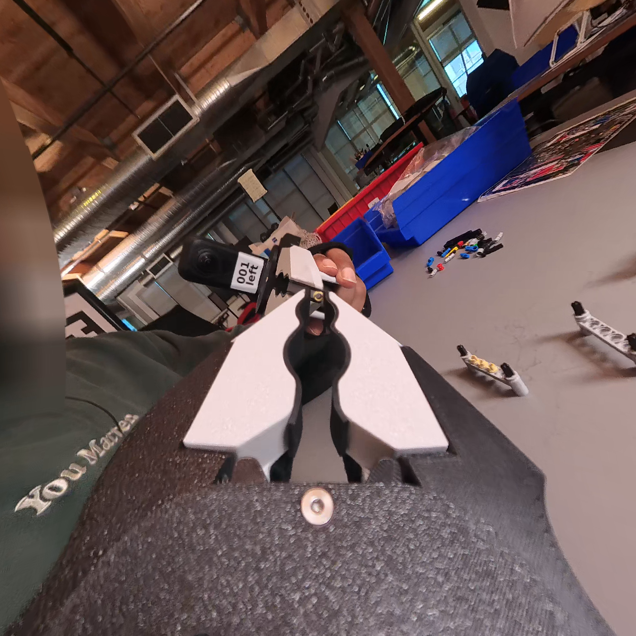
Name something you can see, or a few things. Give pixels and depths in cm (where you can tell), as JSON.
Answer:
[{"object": "tan pin", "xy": [318, 296]}, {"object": "red bin", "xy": [359, 201], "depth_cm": 83.3}]

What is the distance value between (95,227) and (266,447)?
4.52 m

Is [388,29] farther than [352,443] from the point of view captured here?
Yes

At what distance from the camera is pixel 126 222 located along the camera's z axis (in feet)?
15.59

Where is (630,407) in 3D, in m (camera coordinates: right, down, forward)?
(0.150, 0.043, 0.128)

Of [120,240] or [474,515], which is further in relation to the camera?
[120,240]

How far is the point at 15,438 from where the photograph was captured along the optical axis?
0.662ft

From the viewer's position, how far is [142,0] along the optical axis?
2.54 metres

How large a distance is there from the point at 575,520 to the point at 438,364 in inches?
5.31

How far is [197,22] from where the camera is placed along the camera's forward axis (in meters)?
3.06

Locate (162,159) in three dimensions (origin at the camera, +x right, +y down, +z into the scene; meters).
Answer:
(-1.846, -1.887, 3.226)

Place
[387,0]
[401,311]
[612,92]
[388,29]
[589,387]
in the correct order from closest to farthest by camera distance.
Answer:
[589,387] → [401,311] → [612,92] → [387,0] → [388,29]

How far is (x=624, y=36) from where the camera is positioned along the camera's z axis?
1.15m

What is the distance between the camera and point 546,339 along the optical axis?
7.35 inches

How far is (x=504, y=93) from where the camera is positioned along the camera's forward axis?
10.056 ft

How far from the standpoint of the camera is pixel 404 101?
3.87 metres

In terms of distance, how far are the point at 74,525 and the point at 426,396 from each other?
244mm

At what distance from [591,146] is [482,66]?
4129 mm
